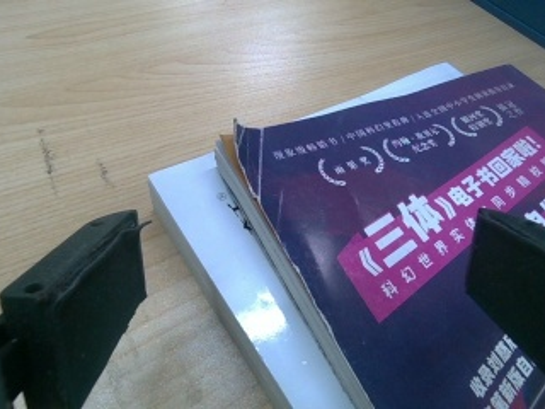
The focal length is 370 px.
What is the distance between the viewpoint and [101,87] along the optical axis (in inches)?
7.67

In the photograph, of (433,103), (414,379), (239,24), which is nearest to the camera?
(414,379)

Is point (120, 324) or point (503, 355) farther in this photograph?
point (503, 355)

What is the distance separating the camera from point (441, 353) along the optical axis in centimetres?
11.0

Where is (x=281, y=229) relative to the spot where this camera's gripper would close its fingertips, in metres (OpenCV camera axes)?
(-0.004, 0.001, 0.008)

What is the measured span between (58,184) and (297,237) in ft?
0.356

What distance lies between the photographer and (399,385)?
0.335 feet

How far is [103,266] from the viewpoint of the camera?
0.071m

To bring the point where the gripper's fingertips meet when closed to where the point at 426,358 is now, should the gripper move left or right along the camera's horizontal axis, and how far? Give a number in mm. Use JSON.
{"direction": "right", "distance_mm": 38}

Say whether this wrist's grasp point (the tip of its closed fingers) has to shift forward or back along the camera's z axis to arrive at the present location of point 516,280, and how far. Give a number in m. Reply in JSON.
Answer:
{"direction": "back", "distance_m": 0.035}

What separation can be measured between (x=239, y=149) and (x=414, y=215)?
0.069 metres

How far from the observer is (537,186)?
157 mm

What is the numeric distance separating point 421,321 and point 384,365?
2.0 cm

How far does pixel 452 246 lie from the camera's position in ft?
0.436

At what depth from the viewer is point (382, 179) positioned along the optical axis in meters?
0.146

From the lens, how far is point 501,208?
14.7 cm

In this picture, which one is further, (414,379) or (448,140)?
(448,140)

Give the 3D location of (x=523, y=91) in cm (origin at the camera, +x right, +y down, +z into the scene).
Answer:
(13.4, -6.0, 19.8)

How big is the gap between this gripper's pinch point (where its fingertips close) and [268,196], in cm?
1.9

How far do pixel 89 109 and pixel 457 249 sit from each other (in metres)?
0.179

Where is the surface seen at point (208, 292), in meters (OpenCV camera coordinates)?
(-0.023, 0.031, 0.132)

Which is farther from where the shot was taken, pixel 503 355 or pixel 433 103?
pixel 433 103

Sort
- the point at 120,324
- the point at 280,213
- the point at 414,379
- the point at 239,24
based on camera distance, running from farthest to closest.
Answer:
the point at 239,24 > the point at 280,213 > the point at 414,379 > the point at 120,324

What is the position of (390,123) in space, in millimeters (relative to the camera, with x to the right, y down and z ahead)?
(53, -36, 167)

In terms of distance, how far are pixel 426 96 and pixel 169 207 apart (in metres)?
0.136

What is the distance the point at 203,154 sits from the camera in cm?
17.7

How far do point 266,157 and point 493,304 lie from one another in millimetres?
85
